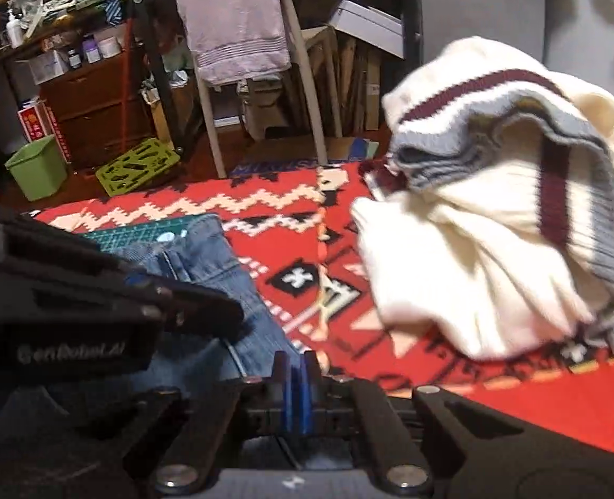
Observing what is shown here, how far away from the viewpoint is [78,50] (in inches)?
53.74

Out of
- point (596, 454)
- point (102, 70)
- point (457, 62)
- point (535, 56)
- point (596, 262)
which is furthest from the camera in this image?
point (102, 70)

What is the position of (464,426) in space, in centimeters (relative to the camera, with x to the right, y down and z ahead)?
(3.4, 3.7, 7.3)

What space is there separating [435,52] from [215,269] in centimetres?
131.7

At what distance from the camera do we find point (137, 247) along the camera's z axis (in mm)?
253

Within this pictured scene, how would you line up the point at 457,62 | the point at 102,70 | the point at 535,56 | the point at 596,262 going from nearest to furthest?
the point at 596,262 < the point at 457,62 < the point at 535,56 < the point at 102,70

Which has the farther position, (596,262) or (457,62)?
(457,62)

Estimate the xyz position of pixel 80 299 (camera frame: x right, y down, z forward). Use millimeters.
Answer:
(-58, 12, 88)

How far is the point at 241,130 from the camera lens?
1.652m

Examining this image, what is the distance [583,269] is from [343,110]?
4.604 ft

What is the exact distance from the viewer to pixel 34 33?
47.66 inches

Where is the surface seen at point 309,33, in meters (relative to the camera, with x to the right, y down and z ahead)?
(0.012, -0.678, 1.102)

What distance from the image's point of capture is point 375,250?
197 mm

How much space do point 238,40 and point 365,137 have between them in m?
0.693

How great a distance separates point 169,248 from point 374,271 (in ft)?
0.423

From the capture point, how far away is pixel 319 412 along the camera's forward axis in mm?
97

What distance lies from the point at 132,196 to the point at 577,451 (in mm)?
363

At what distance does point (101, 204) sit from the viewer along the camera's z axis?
0.336 metres

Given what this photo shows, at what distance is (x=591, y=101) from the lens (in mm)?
157

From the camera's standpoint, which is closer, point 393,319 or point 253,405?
point 253,405

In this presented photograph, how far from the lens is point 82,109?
1.466 m

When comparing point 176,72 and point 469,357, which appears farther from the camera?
point 176,72

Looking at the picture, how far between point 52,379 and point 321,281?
0.525 feet
